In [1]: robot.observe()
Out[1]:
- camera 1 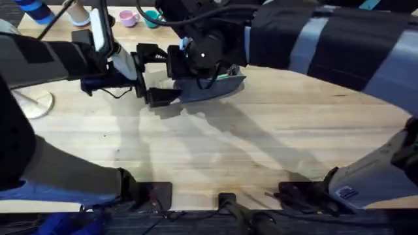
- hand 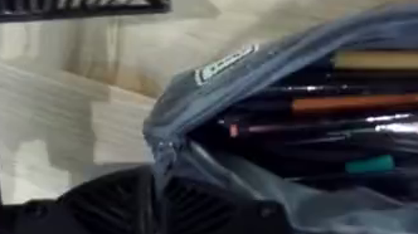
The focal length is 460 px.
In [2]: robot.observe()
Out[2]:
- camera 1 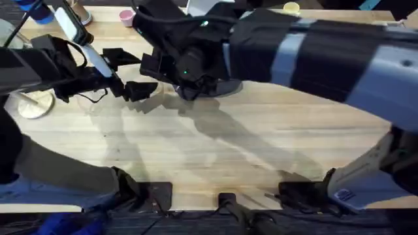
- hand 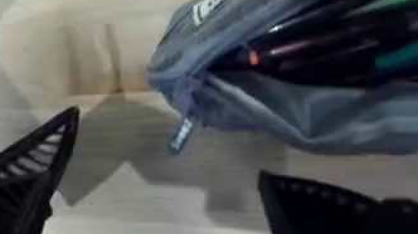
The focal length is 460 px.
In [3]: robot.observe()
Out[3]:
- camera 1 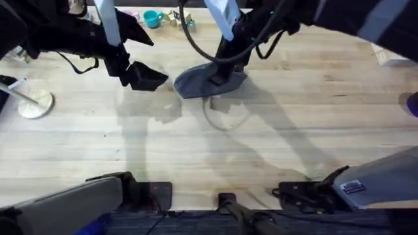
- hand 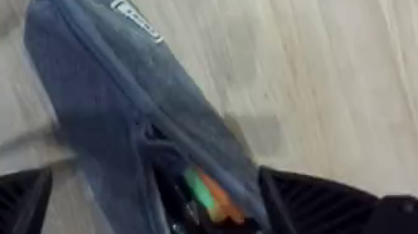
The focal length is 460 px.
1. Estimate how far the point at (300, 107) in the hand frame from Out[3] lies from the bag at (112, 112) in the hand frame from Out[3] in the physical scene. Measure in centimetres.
The point at (300, 107) in the hand frame from Out[3] lies at a distance from the bag at (112, 112) in the hand frame from Out[3] of about 16.0 centimetres.
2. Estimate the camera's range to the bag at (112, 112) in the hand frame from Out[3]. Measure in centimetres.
Relative to the camera, the bag at (112, 112) in the hand frame from Out[3] sits at a depth of 24.5 centimetres.
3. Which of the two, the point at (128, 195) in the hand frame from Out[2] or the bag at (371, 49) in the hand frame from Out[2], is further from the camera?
For the point at (128, 195) in the hand frame from Out[2] versus the bag at (371, 49) in the hand frame from Out[2], the deeper object is the point at (128, 195) in the hand frame from Out[2].
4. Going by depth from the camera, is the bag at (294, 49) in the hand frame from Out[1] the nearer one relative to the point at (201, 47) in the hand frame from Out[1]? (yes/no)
yes
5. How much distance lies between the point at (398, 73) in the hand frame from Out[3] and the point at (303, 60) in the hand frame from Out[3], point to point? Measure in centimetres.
A straight line from the point at (398, 73) in the hand frame from Out[3] to the point at (303, 60) in the hand frame from Out[3] would be 7.5 centimetres long.
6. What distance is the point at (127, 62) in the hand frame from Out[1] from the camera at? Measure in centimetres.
The z-distance from the camera to the point at (127, 62) in the hand frame from Out[1] is 31.3 centimetres.
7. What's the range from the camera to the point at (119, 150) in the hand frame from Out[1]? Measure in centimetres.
The point at (119, 150) in the hand frame from Out[1] is at a depth of 32.1 centimetres.
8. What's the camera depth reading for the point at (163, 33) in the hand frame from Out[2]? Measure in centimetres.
The camera sees the point at (163, 33) in the hand frame from Out[2] at a depth of 29.1 centimetres.
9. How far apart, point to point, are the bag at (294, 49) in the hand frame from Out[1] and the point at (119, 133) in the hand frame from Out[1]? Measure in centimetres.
The estimated distance from the point at (119, 133) in the hand frame from Out[1] to the bag at (294, 49) in the hand frame from Out[1] is 14.6 centimetres.
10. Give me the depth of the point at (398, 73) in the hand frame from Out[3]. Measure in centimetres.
The point at (398, 73) in the hand frame from Out[3] appears at a camera distance of 36.9 centimetres.
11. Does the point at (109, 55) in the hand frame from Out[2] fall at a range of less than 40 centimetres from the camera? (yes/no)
yes
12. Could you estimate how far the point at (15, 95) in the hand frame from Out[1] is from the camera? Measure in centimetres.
The depth of the point at (15, 95) in the hand frame from Out[1] is 33.3 centimetres.
